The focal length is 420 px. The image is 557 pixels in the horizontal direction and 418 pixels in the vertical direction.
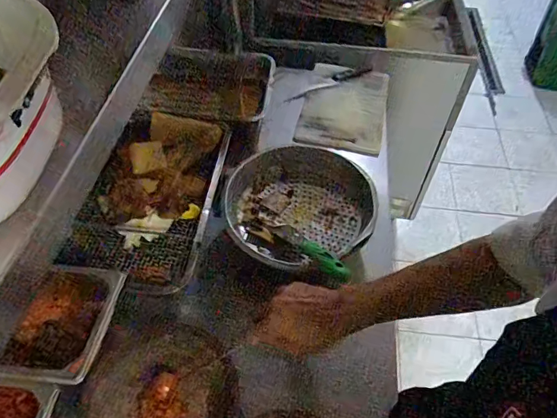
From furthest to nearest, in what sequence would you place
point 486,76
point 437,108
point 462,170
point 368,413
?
point 486,76 → point 462,170 → point 437,108 → point 368,413

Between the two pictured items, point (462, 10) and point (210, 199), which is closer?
point (210, 199)

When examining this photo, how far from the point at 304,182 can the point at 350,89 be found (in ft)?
1.300

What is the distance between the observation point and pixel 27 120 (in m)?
0.286

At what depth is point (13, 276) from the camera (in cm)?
61.7

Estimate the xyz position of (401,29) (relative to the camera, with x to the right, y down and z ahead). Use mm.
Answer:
(406, -591, 1377)

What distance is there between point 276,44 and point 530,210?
56.68 inches

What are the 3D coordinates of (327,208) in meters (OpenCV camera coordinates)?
(0.088, -0.001, 0.760)

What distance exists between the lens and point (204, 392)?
1.918ft

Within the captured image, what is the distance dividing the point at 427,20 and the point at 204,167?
3.303ft

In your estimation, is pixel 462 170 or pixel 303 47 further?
pixel 462 170

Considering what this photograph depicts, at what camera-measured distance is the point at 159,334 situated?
63.1 cm

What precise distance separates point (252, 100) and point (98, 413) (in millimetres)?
705

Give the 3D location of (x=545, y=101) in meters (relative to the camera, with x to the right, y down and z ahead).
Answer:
(1.431, -0.578, 2.200)

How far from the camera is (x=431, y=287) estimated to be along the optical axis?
1.604ft

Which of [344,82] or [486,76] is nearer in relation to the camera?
[344,82]

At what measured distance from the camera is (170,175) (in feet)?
2.620

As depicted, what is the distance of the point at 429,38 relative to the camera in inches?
59.16

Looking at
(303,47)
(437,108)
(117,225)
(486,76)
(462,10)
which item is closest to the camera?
(117,225)

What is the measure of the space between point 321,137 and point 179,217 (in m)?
0.359

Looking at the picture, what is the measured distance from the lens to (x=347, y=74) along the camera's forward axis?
3.397 feet

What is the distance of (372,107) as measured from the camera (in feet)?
3.626

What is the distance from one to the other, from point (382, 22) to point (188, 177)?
0.864m
